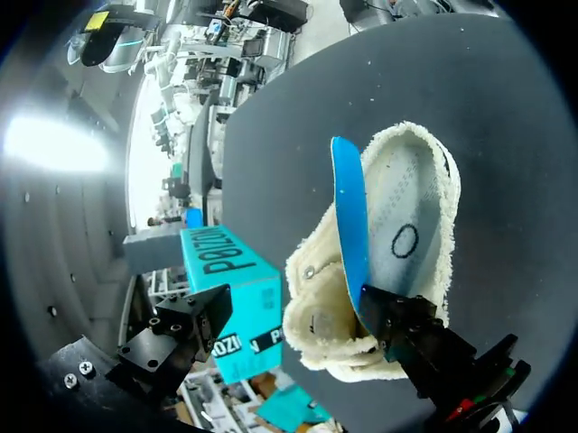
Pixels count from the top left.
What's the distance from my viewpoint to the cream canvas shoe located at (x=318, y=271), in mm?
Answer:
130
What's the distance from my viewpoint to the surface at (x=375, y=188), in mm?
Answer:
134
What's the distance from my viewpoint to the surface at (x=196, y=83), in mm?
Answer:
2541
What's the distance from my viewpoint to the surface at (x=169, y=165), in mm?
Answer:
3963
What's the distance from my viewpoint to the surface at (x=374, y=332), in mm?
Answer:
80
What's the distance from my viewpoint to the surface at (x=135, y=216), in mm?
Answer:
3775
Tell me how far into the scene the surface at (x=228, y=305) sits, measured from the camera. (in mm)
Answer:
101
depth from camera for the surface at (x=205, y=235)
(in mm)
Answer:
511
